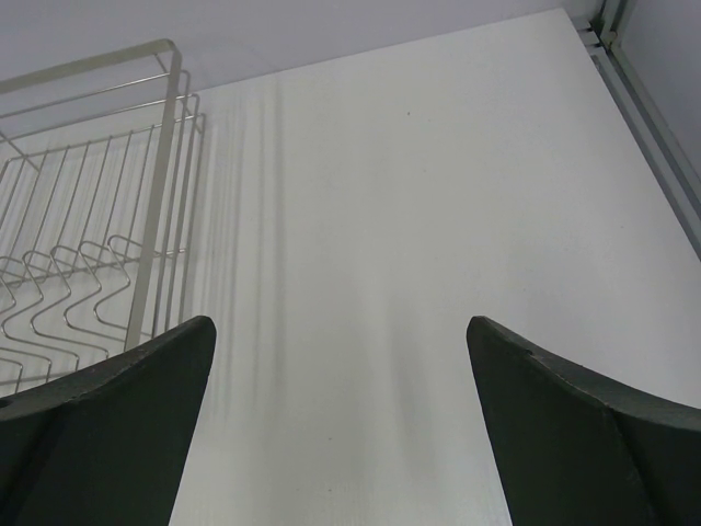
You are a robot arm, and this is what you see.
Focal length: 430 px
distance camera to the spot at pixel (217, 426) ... 36 centimeters
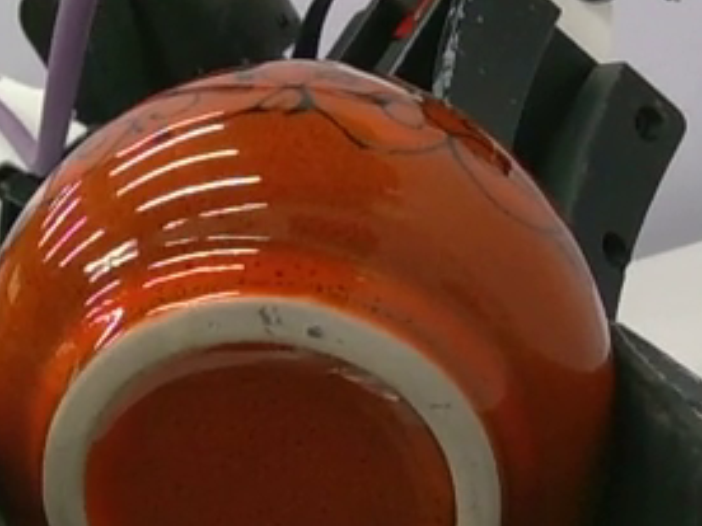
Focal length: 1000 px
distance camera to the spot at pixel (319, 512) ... 11 centimeters
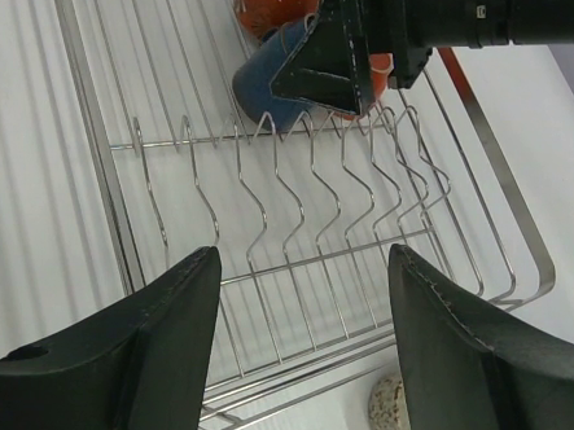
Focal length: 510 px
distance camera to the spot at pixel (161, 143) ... 39 centimeters
